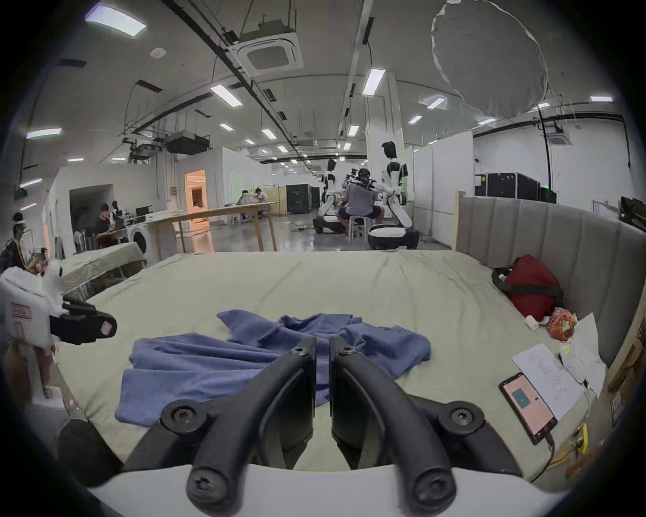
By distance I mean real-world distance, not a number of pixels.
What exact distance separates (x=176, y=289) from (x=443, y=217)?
11.084 feet

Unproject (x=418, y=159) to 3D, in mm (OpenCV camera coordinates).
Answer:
(1896, -1974, 3157)

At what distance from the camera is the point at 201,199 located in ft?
21.125

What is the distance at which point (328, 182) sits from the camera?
142.58 inches

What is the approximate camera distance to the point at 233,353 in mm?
333

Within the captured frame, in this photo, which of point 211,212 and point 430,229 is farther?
point 430,229

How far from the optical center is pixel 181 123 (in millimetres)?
4650

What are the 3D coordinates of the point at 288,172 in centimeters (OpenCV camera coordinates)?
(-143.1, -359.3, 738.5)

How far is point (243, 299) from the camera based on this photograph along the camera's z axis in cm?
59.1

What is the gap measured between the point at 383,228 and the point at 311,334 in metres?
2.403

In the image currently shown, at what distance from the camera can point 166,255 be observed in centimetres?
222.2

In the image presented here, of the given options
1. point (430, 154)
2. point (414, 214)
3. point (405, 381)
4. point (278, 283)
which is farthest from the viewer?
point (414, 214)

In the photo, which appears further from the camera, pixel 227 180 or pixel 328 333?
pixel 227 180

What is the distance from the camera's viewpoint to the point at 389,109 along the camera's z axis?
15.037ft

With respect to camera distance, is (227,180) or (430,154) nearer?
(430,154)

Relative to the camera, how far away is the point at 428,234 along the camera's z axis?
3.179 metres

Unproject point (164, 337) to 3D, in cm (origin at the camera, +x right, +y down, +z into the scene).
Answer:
(-41.4, 20.5, 35.7)

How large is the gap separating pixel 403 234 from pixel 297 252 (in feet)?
5.716

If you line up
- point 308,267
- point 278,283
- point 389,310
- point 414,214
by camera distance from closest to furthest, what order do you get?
point 389,310
point 278,283
point 308,267
point 414,214

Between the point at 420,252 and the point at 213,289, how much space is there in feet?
3.519

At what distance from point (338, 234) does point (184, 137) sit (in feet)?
19.789

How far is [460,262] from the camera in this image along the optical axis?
80.2 centimetres

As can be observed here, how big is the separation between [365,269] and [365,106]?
21.307ft
